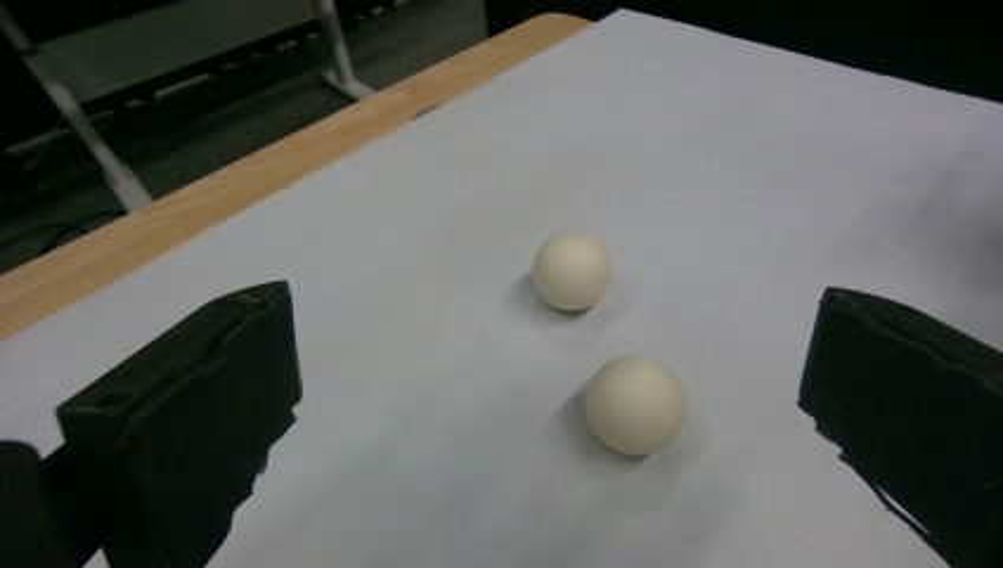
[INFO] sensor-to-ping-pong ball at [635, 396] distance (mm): 194
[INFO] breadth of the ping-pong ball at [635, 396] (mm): 38
